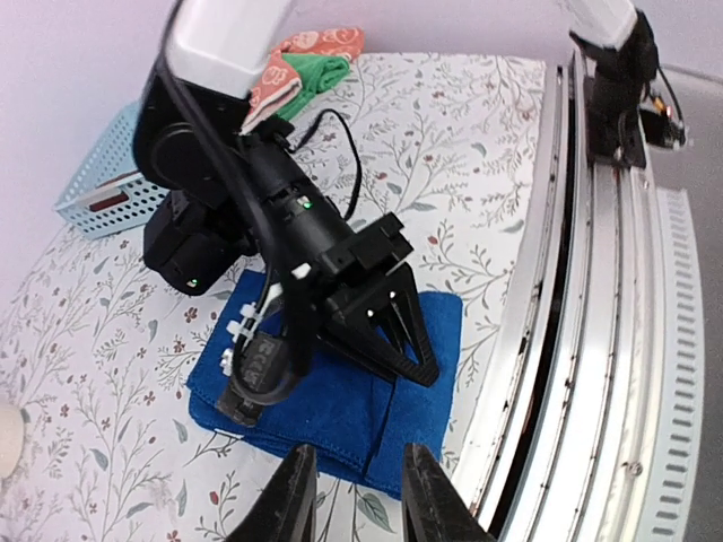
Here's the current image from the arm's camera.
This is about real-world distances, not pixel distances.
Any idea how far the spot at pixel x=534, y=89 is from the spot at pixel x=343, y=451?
Approximately 494 mm.
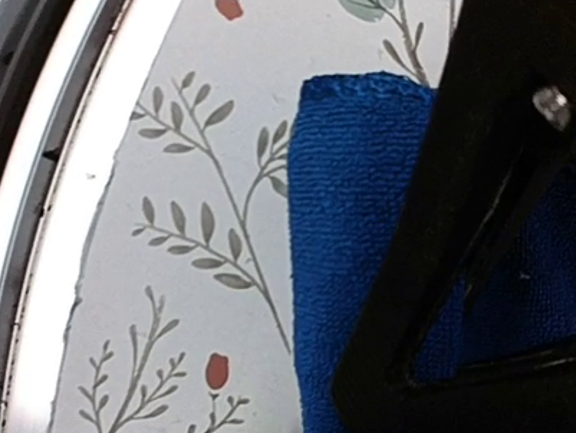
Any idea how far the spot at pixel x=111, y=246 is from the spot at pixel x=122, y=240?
Approximately 3 mm.
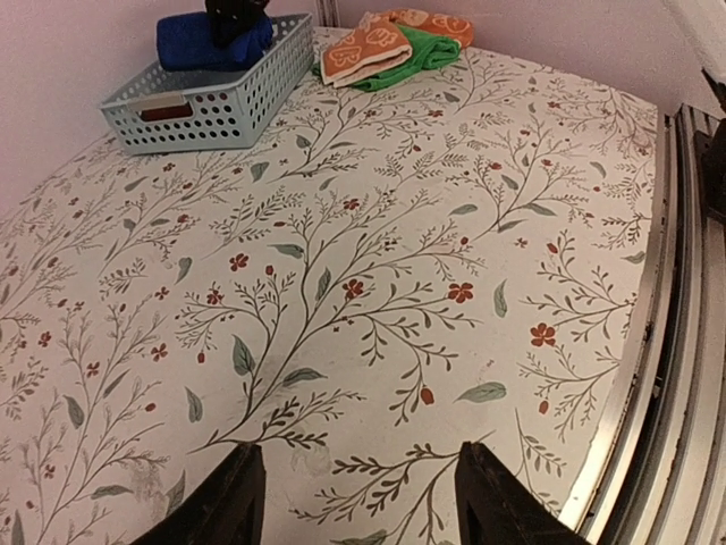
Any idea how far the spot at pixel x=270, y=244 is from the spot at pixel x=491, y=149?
Approximately 234 mm.
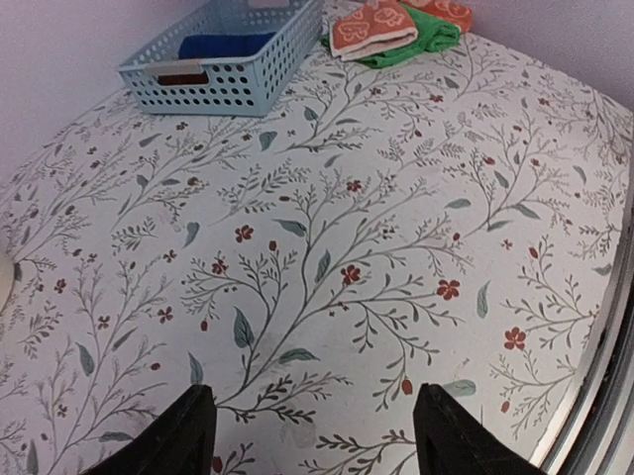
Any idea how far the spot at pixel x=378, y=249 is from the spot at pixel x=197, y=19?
Approximately 494 mm.
